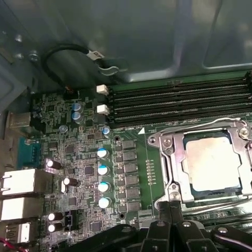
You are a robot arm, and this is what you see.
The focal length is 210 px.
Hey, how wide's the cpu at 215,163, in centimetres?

around 4.9 centimetres

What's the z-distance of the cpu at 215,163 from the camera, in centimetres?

around 17.6 centimetres

